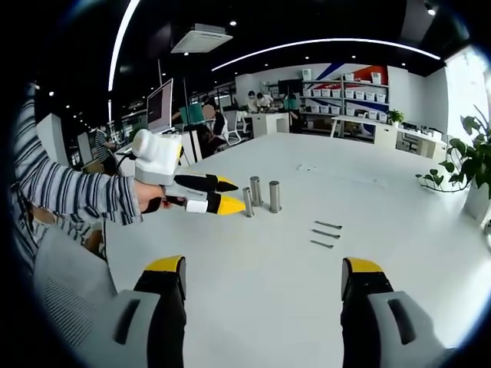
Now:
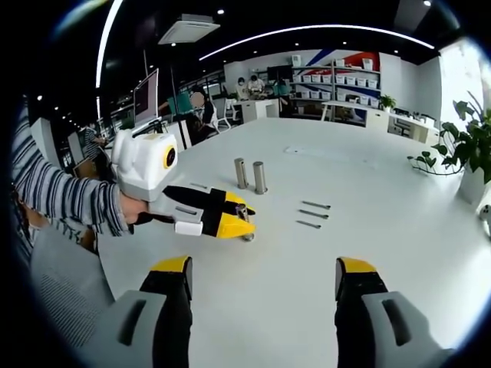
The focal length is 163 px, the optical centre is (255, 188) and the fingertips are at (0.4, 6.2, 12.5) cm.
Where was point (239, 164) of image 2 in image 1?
[255, 182]
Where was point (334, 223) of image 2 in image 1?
[345, 241]
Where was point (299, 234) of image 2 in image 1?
[312, 253]
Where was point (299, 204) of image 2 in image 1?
[312, 224]
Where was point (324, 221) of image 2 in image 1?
[336, 241]
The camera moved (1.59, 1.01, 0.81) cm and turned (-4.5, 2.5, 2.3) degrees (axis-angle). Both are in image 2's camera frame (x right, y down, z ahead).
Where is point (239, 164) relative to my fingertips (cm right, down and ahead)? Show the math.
Match in image 1: (255, 182)
Lens distortion: small
Without the rotation = (255, 182) rotated by (4.5, -2.5, -2.3) degrees = (247, 169)
Shift in x = 247 − 239 = 8 px, too small to triangulate
Depth ≈ 32.7 cm
Right of the camera = (x − centre x) × depth / focal length = (239 − 255) × 32.7 / 163 = -3.2 cm
Down from the camera = (y − centre y) × depth / focal length = (164 − 188) × 32.7 / 163 = -4.8 cm
Offset = (right, down, depth) − fingertips = (-3.2, -4.8, 32.7) − (0.4, 6.2, 12.5) = (-3.6, -11.0, 20.2) cm
Between the fingers? no
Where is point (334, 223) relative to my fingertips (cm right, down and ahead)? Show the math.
Match in image 1: (345, 241)
Lens distortion: too large to triangulate
Depth ≈ 23.8 cm
Right of the camera ≈ 12.9 cm
Down from the camera ≈ 5.7 cm
Offset = (right, down, depth) − fingertips = (12.9, 5.7, 23.8) − (0.4, 6.2, 12.5) = (12.5, -0.5, 11.3) cm
Between the fingers? no
